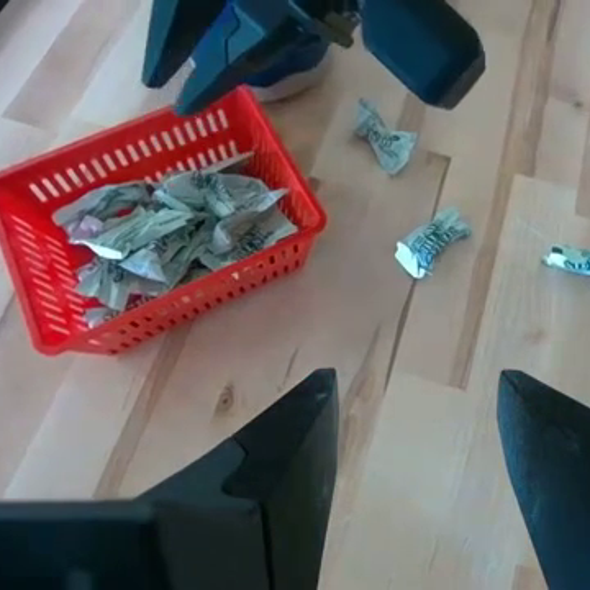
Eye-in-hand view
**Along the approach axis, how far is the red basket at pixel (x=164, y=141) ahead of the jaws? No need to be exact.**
23 centimetres.

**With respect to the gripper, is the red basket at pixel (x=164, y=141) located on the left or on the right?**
Left.

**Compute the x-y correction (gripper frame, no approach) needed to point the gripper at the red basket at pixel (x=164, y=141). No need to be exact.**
13 centimetres left, 4 centimetres up.

